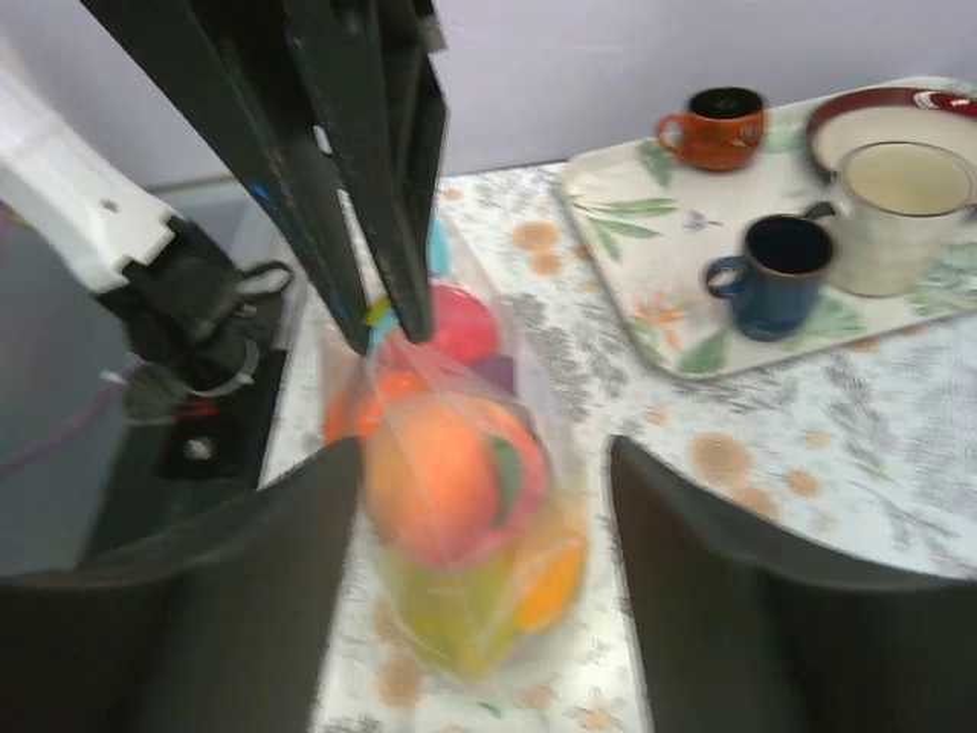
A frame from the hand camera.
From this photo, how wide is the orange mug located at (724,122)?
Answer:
0.099m
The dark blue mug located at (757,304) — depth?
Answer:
0.435m
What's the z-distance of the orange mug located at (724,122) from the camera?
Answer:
0.549m
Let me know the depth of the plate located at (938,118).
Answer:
0.593m
